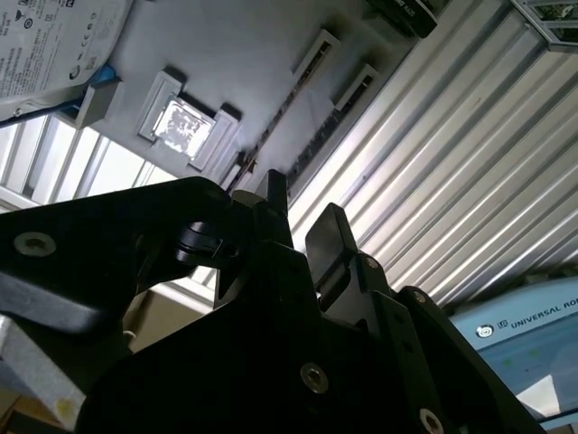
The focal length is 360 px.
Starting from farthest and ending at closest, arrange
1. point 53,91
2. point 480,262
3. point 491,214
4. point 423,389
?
point 480,262, point 491,214, point 53,91, point 423,389

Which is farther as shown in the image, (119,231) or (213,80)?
(213,80)

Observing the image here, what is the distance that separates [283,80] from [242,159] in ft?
0.22

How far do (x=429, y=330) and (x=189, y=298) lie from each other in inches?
12.20

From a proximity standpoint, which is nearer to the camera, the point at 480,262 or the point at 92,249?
the point at 92,249

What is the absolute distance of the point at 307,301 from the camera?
0.08 metres

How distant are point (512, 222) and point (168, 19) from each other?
0.33 meters

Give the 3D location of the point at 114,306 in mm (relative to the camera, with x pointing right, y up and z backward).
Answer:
(-32, -16, -64)

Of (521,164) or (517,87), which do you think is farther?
(521,164)

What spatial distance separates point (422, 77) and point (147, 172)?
233 millimetres

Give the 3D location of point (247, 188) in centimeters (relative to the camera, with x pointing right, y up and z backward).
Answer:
(-3.5, 2.3, -30.0)

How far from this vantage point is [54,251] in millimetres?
67

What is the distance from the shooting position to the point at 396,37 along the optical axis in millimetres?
247

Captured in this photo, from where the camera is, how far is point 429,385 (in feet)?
0.24

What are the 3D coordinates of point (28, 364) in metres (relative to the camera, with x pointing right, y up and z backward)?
(-0.046, -0.026, -0.062)

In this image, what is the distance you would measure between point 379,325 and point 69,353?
65mm

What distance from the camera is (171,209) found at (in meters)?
0.09

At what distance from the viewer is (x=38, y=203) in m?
0.32

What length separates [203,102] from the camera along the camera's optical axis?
0.27 meters

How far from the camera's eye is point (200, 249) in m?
0.10

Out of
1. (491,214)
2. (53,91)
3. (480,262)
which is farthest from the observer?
(480,262)

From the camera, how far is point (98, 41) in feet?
0.72

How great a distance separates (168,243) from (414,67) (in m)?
0.24
